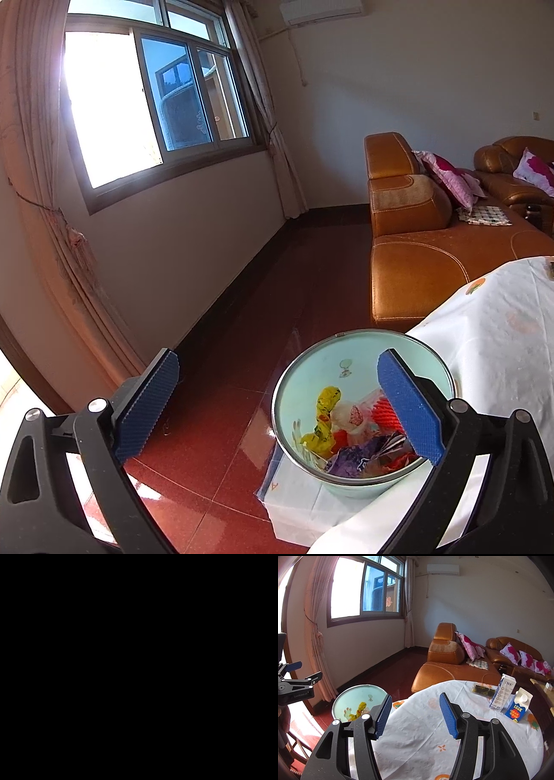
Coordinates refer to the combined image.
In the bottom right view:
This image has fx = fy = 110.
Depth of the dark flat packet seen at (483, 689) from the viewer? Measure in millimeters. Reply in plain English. In this image, the depth of the dark flat packet seen at (483, 689) is roughly 364 mm.
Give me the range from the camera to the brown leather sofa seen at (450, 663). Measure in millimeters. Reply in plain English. The brown leather sofa seen at (450, 663) is at a depth of 1191 mm.
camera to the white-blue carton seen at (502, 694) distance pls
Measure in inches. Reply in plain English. The white-blue carton seen at (502, 694) appears at a camera distance of 10 in.
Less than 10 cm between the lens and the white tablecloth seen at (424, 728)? Nope
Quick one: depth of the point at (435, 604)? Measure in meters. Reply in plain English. From the viewpoint of this photo, the point at (435, 604) is 2.22 m away.
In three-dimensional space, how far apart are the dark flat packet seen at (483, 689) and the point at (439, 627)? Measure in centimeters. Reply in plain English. The distance separating the dark flat packet seen at (483, 689) and the point at (439, 627) is roughly 135 cm.
